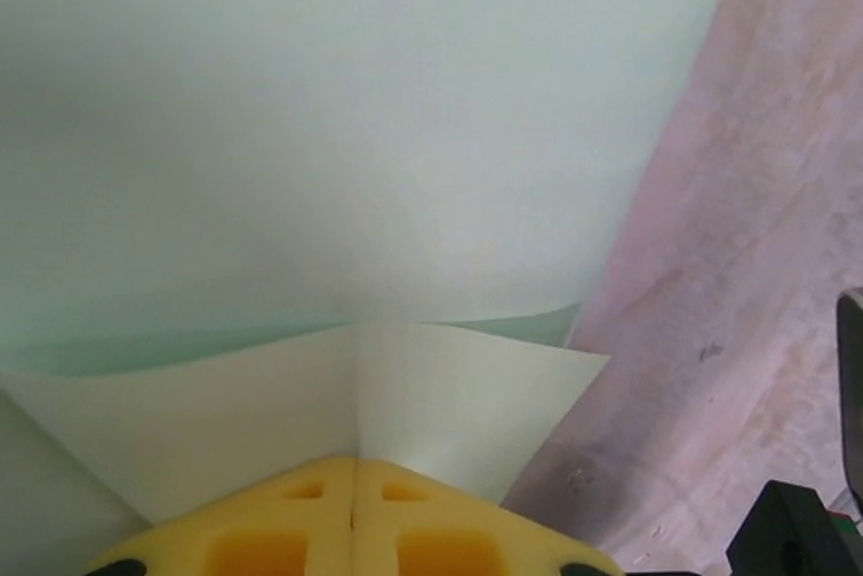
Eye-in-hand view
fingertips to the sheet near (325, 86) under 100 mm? yes
